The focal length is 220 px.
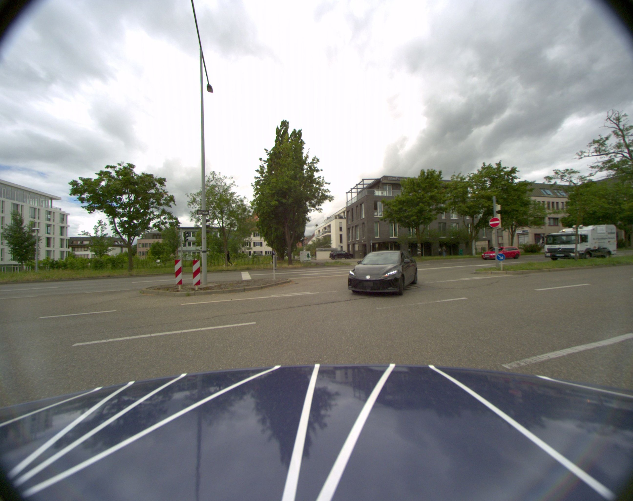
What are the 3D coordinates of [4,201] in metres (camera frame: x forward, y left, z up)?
(48.90, 68.98, 11.19)

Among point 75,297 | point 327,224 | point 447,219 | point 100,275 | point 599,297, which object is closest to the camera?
point 599,297

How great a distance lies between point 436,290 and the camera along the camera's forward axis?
8.19 metres

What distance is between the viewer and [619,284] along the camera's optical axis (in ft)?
28.4

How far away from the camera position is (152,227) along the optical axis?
19949mm

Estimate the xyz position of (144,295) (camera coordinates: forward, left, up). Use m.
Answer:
(9.02, 7.01, -1.73)

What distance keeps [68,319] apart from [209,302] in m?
3.46

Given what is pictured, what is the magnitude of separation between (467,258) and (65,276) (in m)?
36.7

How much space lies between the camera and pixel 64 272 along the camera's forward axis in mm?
17076

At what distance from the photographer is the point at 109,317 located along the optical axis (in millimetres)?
6167

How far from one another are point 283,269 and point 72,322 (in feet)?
45.6

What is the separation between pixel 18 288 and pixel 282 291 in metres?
15.2

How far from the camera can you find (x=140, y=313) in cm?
643

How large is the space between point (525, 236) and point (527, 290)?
5217 cm

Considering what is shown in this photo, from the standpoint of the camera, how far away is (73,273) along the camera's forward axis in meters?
16.9

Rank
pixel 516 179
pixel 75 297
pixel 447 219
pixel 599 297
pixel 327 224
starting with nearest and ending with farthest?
1. pixel 599 297
2. pixel 75 297
3. pixel 516 179
4. pixel 447 219
5. pixel 327 224

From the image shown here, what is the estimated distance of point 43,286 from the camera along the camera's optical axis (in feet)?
42.0

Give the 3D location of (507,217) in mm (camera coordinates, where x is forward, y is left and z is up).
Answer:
(28041, -23898, 4474)

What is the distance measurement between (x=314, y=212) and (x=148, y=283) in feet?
46.1

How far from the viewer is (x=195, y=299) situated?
8.22 metres

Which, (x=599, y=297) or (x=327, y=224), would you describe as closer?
(x=599, y=297)

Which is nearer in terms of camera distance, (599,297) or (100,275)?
(599,297)

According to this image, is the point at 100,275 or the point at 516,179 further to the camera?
the point at 516,179
